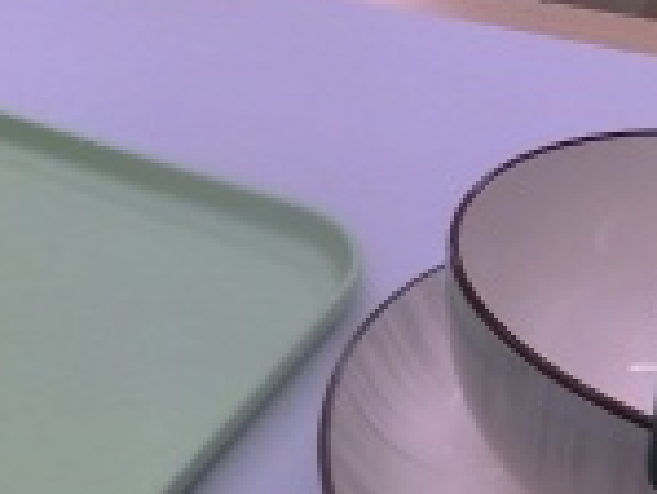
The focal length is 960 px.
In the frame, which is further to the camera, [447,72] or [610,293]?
[447,72]

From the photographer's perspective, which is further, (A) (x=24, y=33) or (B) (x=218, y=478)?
(A) (x=24, y=33)

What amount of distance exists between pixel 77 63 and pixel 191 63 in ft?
0.181

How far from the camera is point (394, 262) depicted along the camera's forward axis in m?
0.324

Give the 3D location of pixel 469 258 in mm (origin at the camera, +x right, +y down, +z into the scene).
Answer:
(30, 3, 215)

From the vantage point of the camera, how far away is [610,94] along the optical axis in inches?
17.19

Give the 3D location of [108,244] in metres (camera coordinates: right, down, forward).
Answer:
(-0.075, -0.001, 0.318)

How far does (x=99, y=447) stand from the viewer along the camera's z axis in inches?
9.54

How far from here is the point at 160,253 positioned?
31.6cm

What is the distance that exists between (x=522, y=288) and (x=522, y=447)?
0.047 meters

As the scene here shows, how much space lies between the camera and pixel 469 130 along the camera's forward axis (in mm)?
406

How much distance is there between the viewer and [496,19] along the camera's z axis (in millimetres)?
567

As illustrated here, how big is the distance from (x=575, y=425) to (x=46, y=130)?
25.2 cm

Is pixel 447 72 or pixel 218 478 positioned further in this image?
pixel 447 72

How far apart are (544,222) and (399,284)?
0.283ft

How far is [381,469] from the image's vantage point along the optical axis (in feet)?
0.740

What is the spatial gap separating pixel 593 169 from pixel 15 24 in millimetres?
353

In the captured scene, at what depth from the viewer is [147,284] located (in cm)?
30.2

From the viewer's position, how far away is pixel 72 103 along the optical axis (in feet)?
1.358

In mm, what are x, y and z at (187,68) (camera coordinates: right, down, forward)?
(-67, -84, 449)

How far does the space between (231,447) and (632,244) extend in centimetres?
11.1
